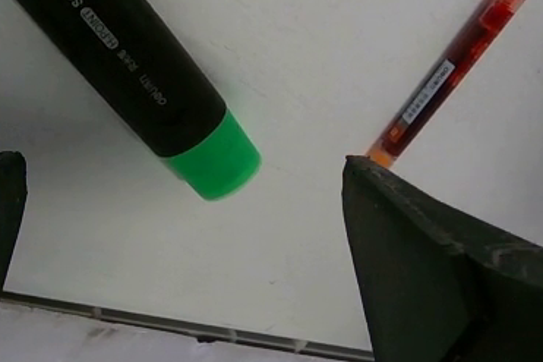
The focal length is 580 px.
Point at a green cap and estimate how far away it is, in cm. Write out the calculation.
Pixel: (223, 161)
Opposite edges: (189, 183), (247, 138)
Size in pixels = √((247 - 189)² + (183 - 138)²) = 73 px
Physical size ≈ 2.4 cm
Distance from the camera = focal length × physical size / size in pixels = 580 × 2.4 / 73 = 19.1 cm
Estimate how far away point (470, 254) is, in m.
0.082
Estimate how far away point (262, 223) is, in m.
0.250
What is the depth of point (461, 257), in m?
0.081
